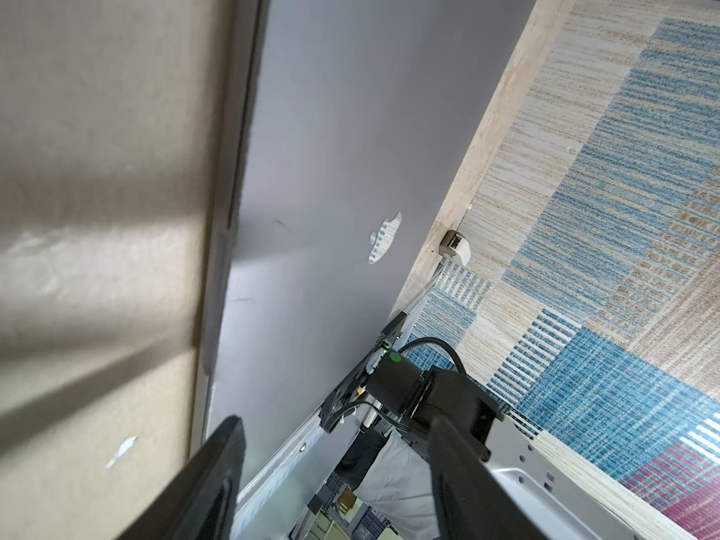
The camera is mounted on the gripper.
is the camera less than 40 millimetres away from the spot at pixel (20, 499)
Write 1 for yes and 0 for no. 0
Tell me the distance between the camera and the spot at pixel (163, 135). I need it in mm. approx. 59 millimetres
Are the camera and the dark grey laptop seen at (318, 187) more than 300 millimetres apart? Write 1 for yes and 0 for no. 0
Compute the depth of the spot at pixel (422, 425) in camera coordinates. I need it in mm. approx. 326 millimetres
From the camera, how far is the spot at pixel (351, 261) in mm? approx. 160 millimetres
